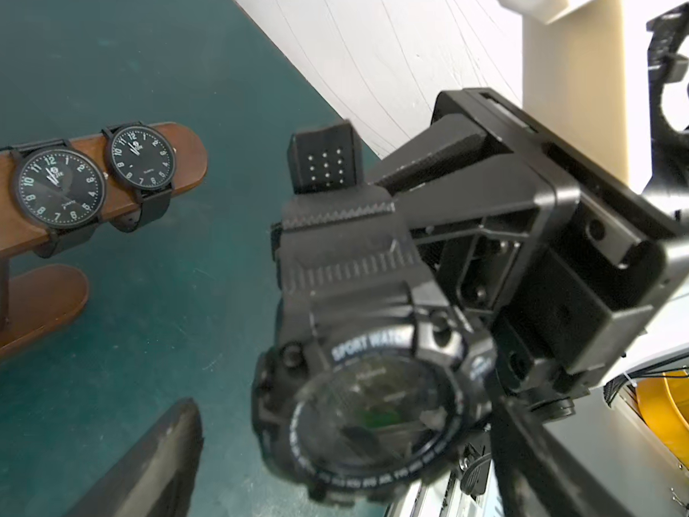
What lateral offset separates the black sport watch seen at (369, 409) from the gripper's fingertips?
right: 5 mm

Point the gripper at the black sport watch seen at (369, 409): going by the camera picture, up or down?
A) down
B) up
B)

